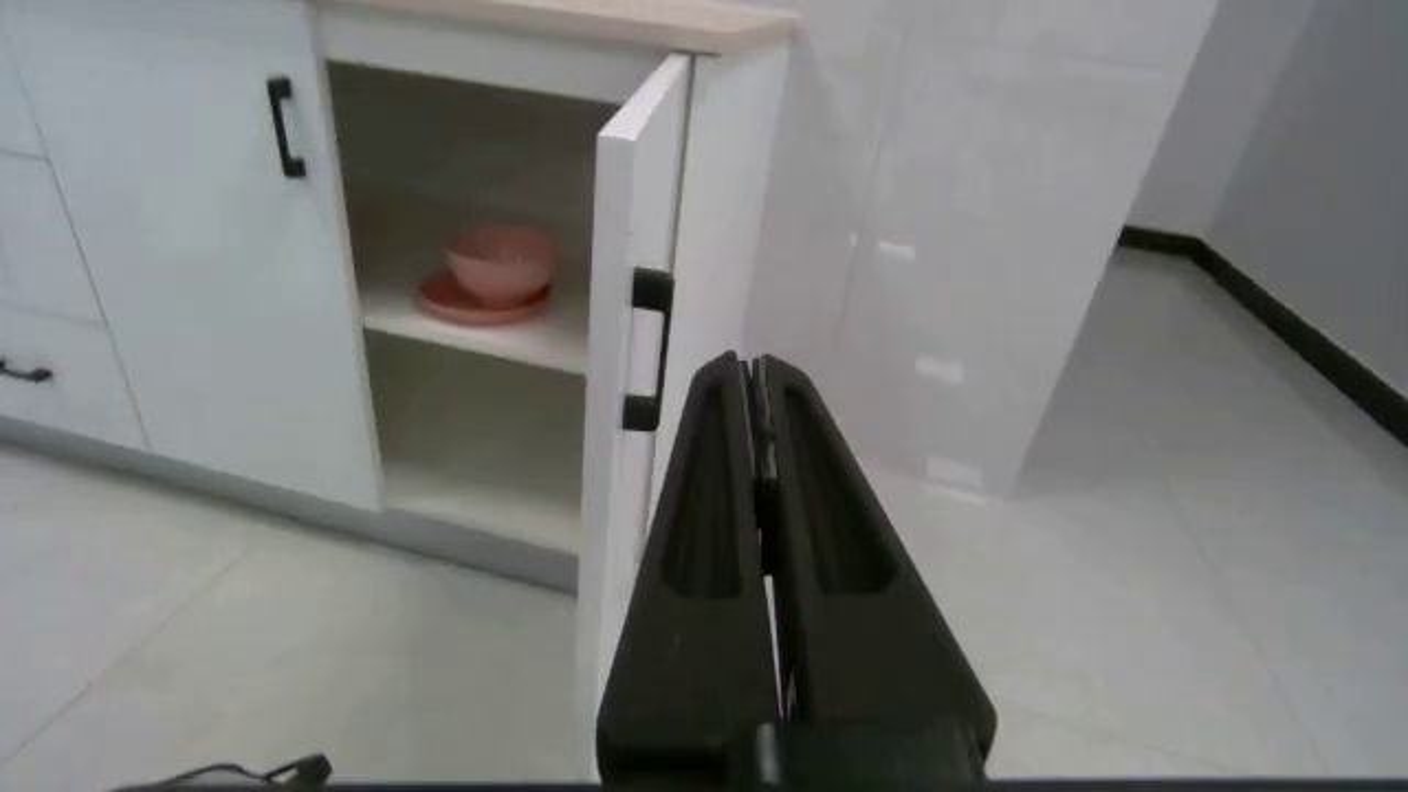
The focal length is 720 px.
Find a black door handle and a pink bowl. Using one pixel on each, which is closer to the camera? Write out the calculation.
Black door handle: pixel (280, 86), depth ≈ 74.4 cm
Pink bowl: pixel (507, 278), depth ≈ 90.6 cm
Comparison: 74.4 < 90.6
Closer to the camera: black door handle
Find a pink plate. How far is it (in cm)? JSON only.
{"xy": [447, 300], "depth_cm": 92.8}
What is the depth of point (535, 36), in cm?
68.1
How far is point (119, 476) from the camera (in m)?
1.189
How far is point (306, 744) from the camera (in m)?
0.845
